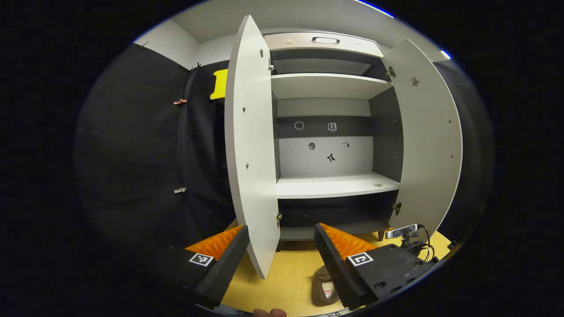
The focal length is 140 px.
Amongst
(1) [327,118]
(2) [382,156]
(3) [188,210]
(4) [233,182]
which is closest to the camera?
(4) [233,182]

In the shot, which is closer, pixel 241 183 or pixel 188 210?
pixel 241 183

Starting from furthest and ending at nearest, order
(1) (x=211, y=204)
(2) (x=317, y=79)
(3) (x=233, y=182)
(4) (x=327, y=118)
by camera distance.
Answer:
(1) (x=211, y=204)
(4) (x=327, y=118)
(2) (x=317, y=79)
(3) (x=233, y=182)

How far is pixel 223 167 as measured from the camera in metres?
0.96

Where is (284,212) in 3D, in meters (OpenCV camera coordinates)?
(0.014, 0.295, 0.649)

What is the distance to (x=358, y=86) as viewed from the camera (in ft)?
1.49

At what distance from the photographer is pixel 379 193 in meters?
0.54

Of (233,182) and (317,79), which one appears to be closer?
(233,182)

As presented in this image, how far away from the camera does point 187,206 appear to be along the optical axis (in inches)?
33.41

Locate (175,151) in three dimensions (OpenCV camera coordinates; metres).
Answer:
(-0.766, -0.069, 0.807)

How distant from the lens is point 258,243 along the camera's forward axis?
0.23 metres

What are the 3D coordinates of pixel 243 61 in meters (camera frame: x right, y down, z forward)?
(-0.069, -0.203, 0.190)

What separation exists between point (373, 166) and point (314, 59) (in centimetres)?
68.4

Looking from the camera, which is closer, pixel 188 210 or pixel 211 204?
pixel 188 210

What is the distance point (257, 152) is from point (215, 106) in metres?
0.90

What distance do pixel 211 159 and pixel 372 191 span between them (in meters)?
1.00

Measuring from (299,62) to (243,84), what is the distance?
1.752ft

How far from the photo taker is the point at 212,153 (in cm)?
94.5

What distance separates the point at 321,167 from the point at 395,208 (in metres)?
0.43

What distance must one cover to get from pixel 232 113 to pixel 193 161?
96.1 cm

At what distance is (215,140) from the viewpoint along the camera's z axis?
3.092 ft

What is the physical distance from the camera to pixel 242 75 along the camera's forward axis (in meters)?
0.19

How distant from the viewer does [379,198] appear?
533mm
